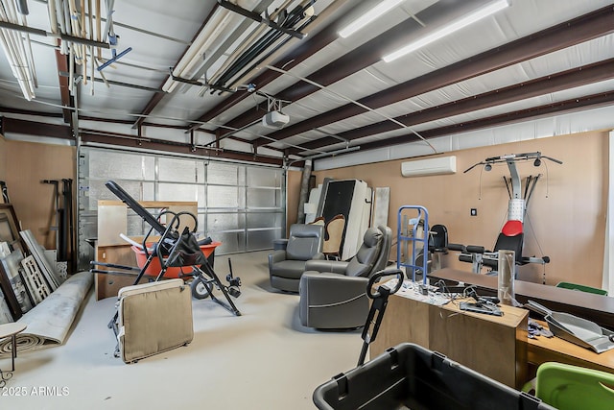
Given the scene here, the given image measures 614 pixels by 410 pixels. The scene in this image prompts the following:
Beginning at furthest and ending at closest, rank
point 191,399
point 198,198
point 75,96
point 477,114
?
point 198,198 → point 477,114 → point 75,96 → point 191,399

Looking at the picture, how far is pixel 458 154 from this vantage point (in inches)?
217

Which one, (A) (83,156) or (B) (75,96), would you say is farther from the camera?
(A) (83,156)

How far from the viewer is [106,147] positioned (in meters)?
5.55

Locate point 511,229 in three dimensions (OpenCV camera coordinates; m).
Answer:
(3.09, 0.38, 4.10)

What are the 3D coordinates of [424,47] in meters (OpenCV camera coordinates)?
(1.31, -1.76, 3.04)

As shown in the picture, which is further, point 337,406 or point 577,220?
point 577,220

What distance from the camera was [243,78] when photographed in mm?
3254

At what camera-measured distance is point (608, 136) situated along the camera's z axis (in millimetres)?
3891

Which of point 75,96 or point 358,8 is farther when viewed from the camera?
point 75,96

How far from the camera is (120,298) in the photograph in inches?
90.2

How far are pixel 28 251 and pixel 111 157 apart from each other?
2.24 metres

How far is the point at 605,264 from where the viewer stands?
12.4ft

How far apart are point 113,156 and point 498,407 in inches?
267

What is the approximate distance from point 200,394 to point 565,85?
516 cm

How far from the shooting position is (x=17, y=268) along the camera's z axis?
11.0 feet

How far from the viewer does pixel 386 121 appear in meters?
5.61

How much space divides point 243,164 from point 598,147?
6.96 m

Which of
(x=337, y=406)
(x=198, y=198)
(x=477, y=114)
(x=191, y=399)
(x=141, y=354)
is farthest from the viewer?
(x=198, y=198)

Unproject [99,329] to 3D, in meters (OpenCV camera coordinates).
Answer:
(-2.17, 1.30, 2.84)

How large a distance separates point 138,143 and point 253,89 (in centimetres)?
358

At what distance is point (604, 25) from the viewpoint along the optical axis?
240 cm

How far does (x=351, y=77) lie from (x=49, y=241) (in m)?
6.03
